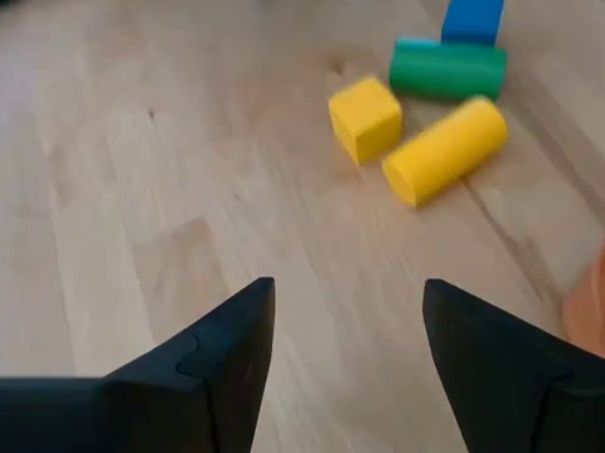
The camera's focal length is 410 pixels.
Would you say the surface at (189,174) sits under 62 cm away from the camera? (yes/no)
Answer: yes
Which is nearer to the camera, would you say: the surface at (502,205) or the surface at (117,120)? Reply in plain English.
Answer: The surface at (502,205), I think.
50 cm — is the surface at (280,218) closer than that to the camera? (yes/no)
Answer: yes
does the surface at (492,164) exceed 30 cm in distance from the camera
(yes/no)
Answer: no
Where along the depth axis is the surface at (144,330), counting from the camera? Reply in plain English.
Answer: Its depth is about 22.2 cm.
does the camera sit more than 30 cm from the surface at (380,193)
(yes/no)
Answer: no
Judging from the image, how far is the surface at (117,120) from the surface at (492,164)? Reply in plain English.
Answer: About 24.5 cm, straight-line.
